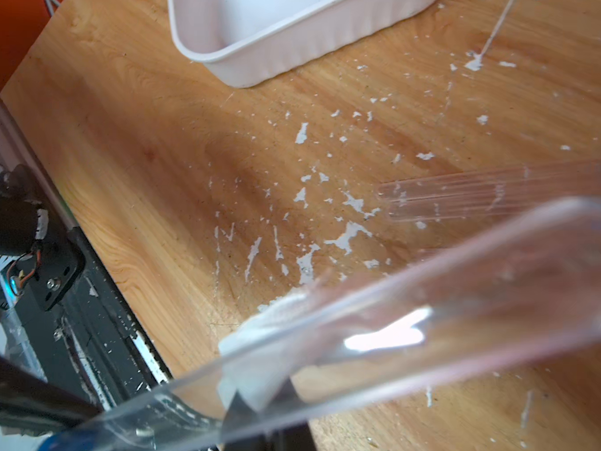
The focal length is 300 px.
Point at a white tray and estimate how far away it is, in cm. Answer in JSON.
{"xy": [265, 5], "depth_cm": 31.5}
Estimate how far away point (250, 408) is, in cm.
7.3
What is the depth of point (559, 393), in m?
0.17
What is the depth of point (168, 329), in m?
0.28
